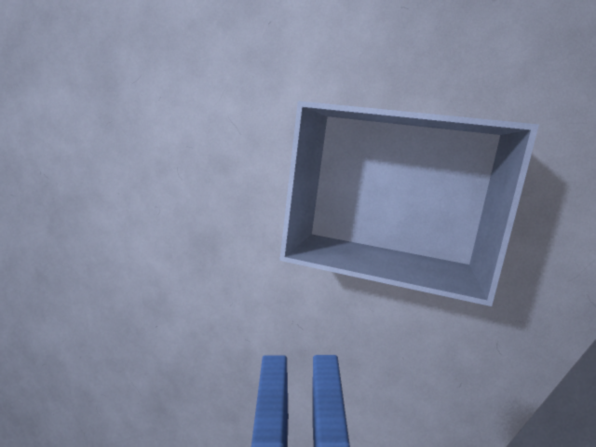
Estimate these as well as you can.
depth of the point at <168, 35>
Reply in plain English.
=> It's 31.9 centimeters away.
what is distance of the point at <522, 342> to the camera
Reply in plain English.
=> Close to 28.2 centimeters.
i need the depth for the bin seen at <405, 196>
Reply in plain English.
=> 28.4 centimeters or so.
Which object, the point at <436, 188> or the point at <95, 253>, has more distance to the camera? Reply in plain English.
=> That's the point at <95, 253>.
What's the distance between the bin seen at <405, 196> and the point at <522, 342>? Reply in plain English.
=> Around 14.2 centimeters.
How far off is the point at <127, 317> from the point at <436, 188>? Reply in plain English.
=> Around 33.1 centimeters, point to point.
